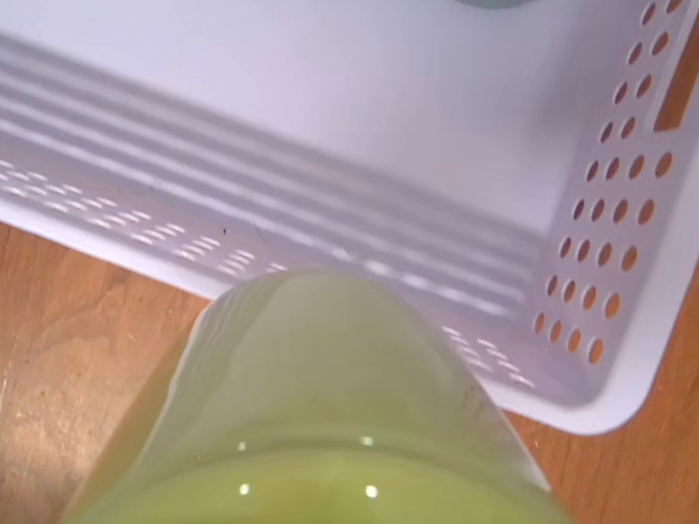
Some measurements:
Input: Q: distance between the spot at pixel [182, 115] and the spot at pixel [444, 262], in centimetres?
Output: About 12.6 cm
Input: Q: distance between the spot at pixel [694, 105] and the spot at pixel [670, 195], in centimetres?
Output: About 2.7 cm
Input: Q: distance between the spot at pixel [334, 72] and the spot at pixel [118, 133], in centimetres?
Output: About 9.5 cm
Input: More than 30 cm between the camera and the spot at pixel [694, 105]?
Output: No
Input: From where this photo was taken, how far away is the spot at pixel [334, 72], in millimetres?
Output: About 256 mm
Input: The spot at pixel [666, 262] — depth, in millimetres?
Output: About 186 mm
